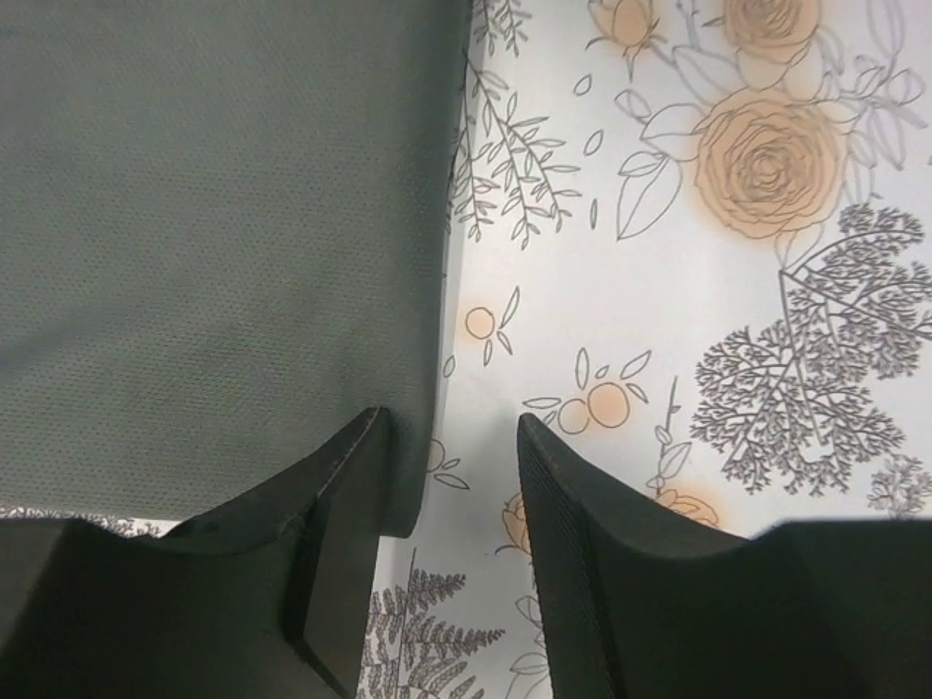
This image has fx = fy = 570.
left or right the shirt at [219, 232] - Left.
